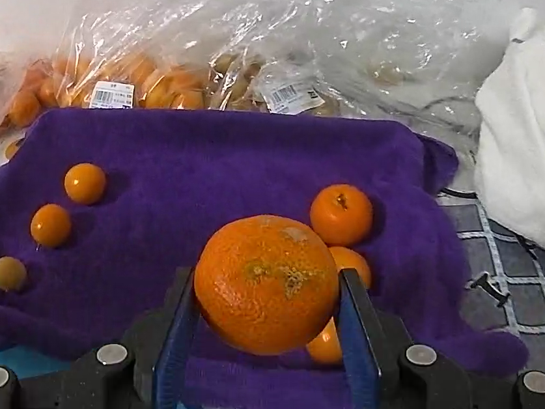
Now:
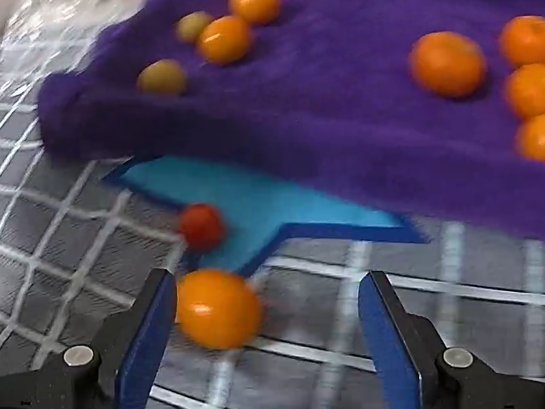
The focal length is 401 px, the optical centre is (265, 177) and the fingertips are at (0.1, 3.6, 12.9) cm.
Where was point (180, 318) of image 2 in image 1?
out of view
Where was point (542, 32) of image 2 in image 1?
[349, 207]
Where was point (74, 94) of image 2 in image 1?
out of view
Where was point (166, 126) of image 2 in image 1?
[13, 324]
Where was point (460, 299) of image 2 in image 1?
out of view
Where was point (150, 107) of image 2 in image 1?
out of view
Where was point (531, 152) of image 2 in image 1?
[317, 355]
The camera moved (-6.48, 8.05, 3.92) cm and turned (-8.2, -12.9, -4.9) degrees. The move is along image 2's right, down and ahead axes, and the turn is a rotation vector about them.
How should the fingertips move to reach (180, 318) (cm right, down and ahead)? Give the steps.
Match in image 1: out of view, so can't triangulate
Estimated depth ≈ 15.1 cm
Right of the camera ≈ -3.4 cm
Down from the camera ≈ 5.6 cm
Offset = (right, down, depth) − fingertips = (-3.4, 5.6, 15.1) − (0.1, 3.6, 12.9) = (-3.5, 2.0, 2.2) cm
Between the fingers? no
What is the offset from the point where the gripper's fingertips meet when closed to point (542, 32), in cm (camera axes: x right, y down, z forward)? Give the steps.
Match in image 1: (349, 207)
Lens distortion: too large to triangulate
Estimated depth ≈ 19.4 cm
Right of the camera ≈ 17.3 cm
Down from the camera ≈ -9.1 cm
Offset = (right, down, depth) − fingertips = (17.3, -9.1, 19.4) − (0.1, 3.6, 12.9) = (17.2, -12.7, 6.5) cm
Between the fingers? no
